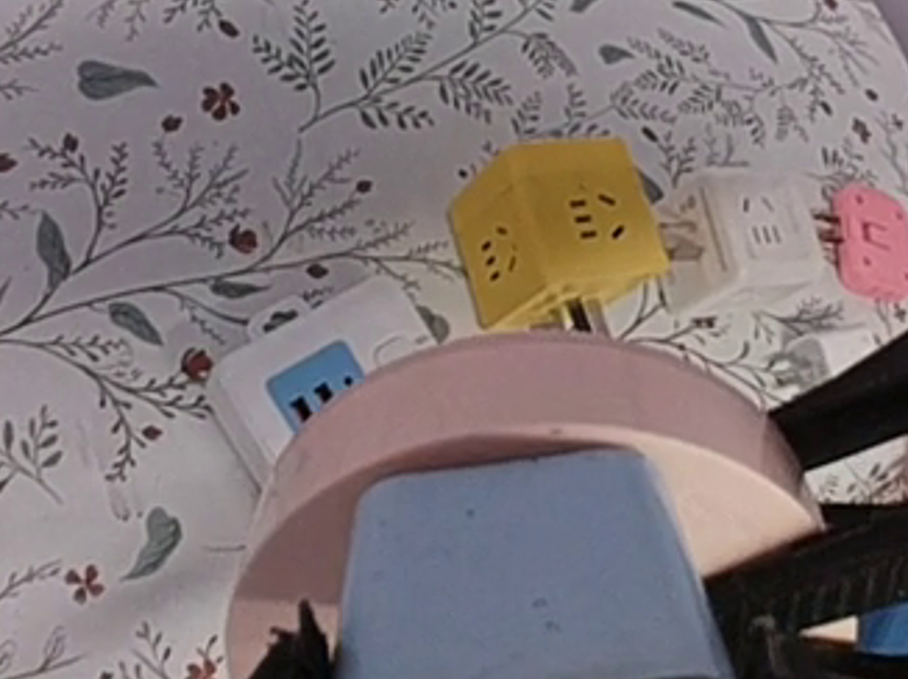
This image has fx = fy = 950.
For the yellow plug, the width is eight centimetres.
